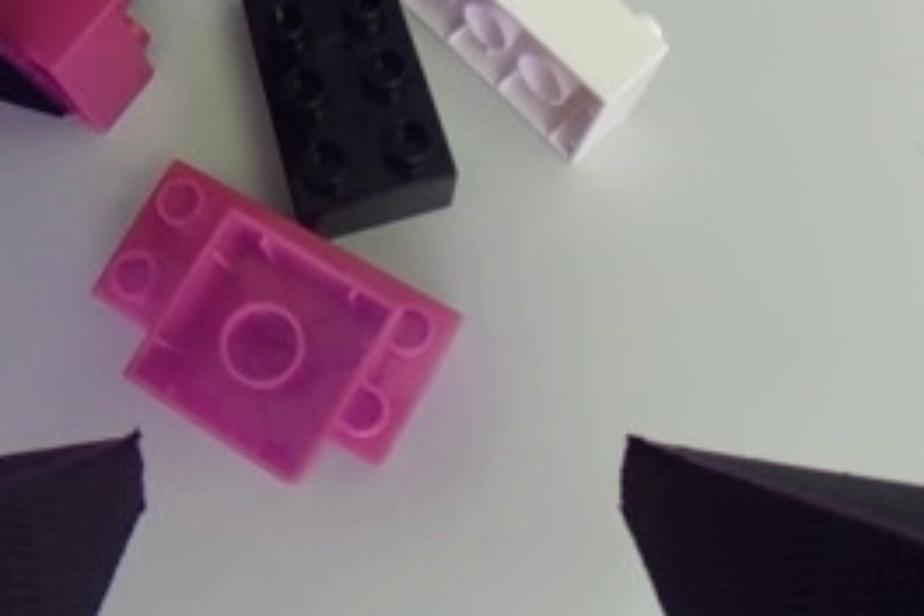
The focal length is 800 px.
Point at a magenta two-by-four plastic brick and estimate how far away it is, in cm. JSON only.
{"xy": [295, 341], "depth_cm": 12.0}
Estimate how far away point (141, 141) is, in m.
0.171
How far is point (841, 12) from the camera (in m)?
0.181
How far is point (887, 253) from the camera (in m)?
0.164
